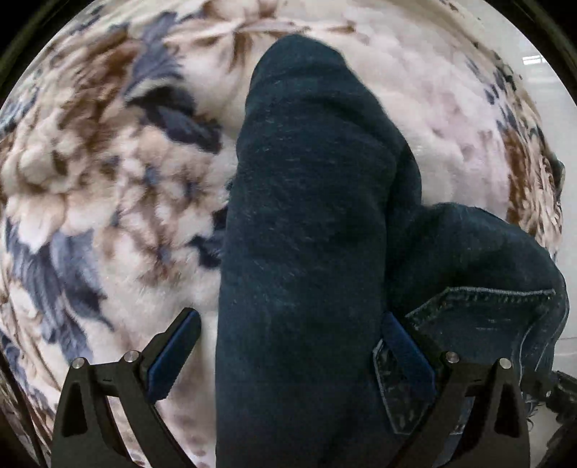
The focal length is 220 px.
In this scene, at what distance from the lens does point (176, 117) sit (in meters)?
0.090

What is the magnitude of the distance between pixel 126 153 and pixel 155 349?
0.324 ft

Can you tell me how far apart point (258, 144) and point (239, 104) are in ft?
0.115

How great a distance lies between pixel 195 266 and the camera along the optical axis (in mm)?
96

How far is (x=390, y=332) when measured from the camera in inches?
3.52

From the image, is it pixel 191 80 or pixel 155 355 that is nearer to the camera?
pixel 155 355

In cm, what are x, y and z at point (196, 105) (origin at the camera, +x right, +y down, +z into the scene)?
(-4.8, -7.1, 9.0)

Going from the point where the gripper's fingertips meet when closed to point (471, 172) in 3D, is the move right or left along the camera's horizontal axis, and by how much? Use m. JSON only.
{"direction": "right", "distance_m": 0.120}

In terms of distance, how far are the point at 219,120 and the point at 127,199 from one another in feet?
0.196

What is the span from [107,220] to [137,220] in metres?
0.020

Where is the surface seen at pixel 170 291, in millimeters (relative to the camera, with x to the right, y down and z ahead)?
(-57, 22, 93)

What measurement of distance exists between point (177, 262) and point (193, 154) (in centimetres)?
5.1

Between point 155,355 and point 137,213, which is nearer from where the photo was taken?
point 155,355

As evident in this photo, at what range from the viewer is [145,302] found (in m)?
0.090

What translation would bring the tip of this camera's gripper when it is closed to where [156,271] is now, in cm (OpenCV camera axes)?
(-6.2, -2.2, -4.0)

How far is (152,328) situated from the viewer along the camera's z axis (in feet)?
0.306

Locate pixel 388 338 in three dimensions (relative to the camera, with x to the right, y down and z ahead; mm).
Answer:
(46, 44, 90)

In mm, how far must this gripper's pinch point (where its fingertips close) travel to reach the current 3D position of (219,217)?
66

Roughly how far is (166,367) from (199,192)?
7.7 cm

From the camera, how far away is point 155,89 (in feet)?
0.278

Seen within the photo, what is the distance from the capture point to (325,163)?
75mm

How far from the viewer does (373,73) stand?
9.9 cm

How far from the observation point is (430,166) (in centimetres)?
10.1
